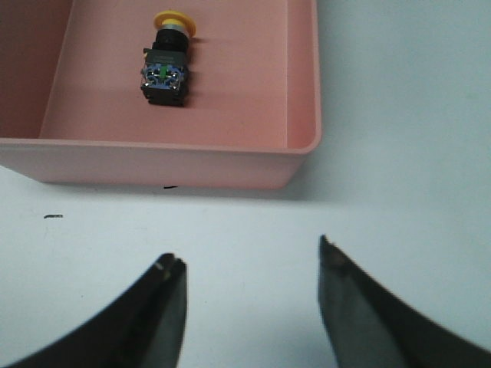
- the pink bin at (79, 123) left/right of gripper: Left.
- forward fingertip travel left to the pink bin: 0.237 m.
